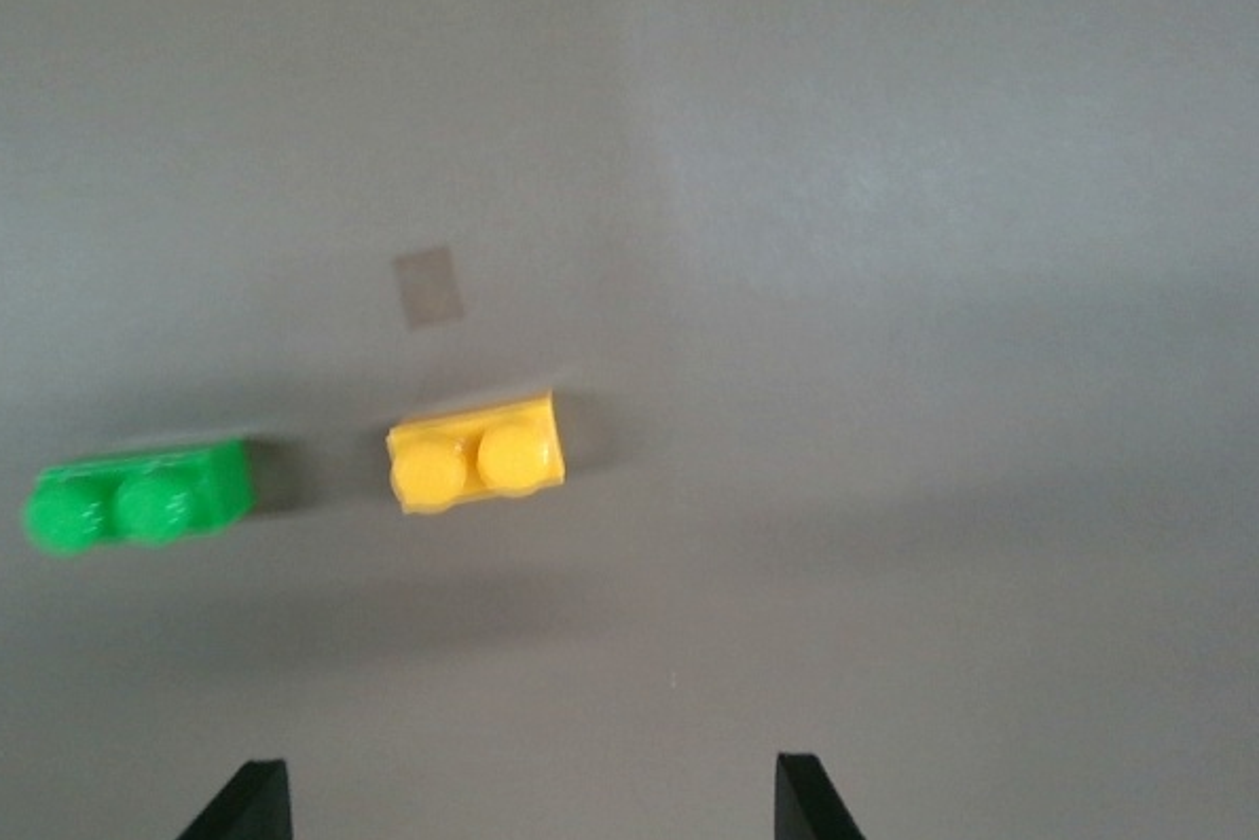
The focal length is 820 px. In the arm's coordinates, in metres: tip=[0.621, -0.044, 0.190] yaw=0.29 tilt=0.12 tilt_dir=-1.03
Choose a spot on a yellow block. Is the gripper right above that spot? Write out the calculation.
Yellow block: at (494, 451)
Going straight down, the gripper lands at: (550, 513)
Offset right in the picture ≈ -0.019 m
Offset up in the picture ≈ 0.038 m
Picture right, in the arm's axes = (cos(yaw), sin(yaw)) = (cos(0.29), sin(0.29)) = (0.958, 0.286)
Picture up, in the arm's axes = (-sin(yaw), cos(yaw)) = (-0.286, 0.958)
Move = offset right * picture right + offset up * picture up = -0.019 * (0.958, 0.286) + 0.038 * (-0.286, 0.958) = (-0.029, 0.031) m
Target = tip + move = (0.621, -0.044) + (-0.029, 0.031) = (0.592, -0.013) m
Length of the move = sqrt((-0.029)^2 + 0.031^2) = 0.042 m
Lined up (within 0.02 m)? 0.042 >= 0.02, so no
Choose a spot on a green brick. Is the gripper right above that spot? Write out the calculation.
Green brick: at (161, 496)
Going straight down, the gripper lands at: (550, 513)
Offset right in the picture ≈ -0.141 m
Offset up in the picture ≈ 0.024 m
Picture right, in the arm's axes = (cos(yaw), sin(yaw)) = (cos(0.29), sin(0.29)) = (0.958, 0.286)
Picture up, in the arm's axes = (-sin(yaw), cos(yaw)) = (-0.286, 0.958)
Move = offset right * picture right + offset up * picture up = -0.141 * (0.958, 0.286) + 0.024 * (-0.286, 0.958) = (-0.142, -0.017) m
Target = tip + move = (0.621, -0.044) + (-0.142, -0.017) = (0.479, -0.061) m
Length of the move = sqrt((-0.142)^2 + (-0.017)^2) = 0.143 m
Lined up (within 0.02 m)? 0.143 >= 0.02, so no
